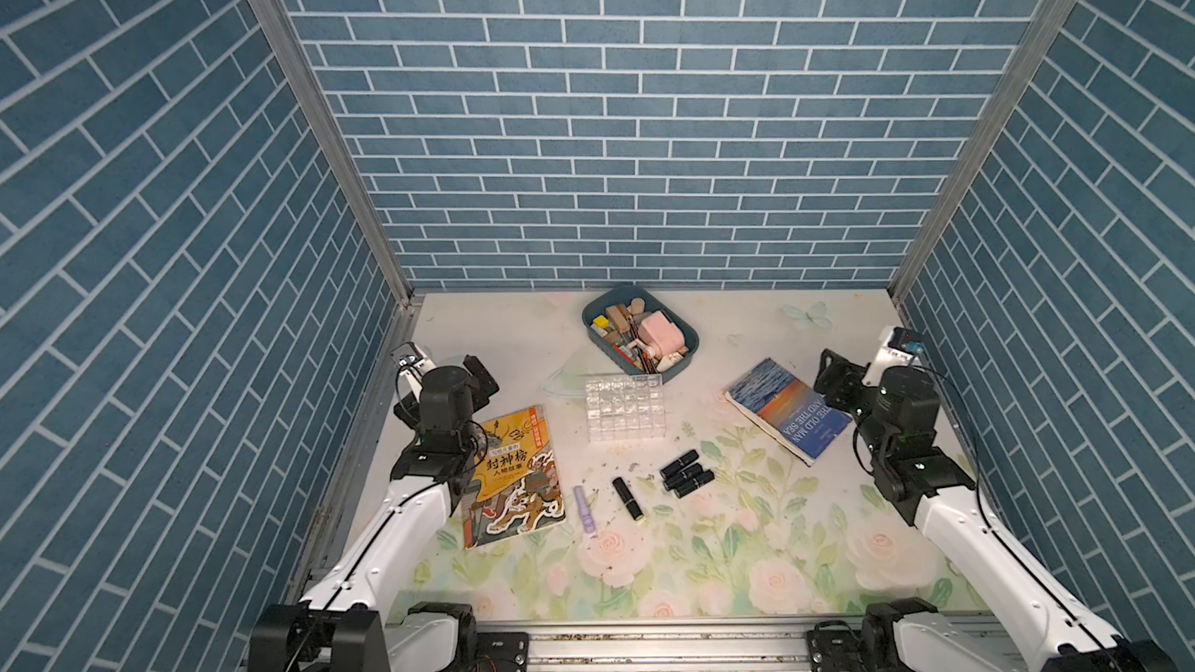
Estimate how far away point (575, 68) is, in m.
0.871
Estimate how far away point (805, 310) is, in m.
1.202
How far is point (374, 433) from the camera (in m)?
0.998
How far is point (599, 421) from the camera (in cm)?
98.4
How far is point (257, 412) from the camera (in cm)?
78.0
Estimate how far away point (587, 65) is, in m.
0.869
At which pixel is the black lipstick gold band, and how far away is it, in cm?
(635, 509), 89.7 cm
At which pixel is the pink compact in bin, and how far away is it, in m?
(656, 330), 1.068 m
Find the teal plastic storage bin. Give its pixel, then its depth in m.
(633, 327), 1.117 m
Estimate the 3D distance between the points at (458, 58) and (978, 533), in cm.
97.6
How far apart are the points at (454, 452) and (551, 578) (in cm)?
32.4
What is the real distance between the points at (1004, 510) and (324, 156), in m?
1.398
